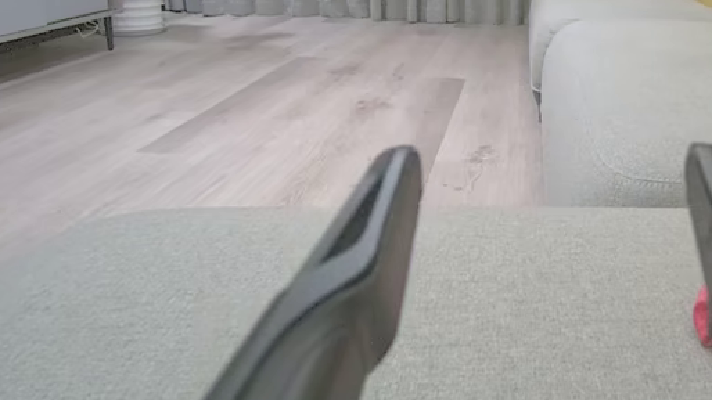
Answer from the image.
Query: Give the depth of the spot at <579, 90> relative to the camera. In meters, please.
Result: 1.01
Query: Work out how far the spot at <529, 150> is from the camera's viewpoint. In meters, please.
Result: 1.77
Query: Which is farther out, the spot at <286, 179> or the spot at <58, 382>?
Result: spot at <286, 179>
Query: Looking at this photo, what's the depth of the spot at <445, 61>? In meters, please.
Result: 2.80
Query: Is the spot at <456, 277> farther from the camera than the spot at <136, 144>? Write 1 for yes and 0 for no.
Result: 0
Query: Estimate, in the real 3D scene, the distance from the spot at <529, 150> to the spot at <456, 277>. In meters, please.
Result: 1.41
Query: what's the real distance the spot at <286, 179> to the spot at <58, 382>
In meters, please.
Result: 1.32
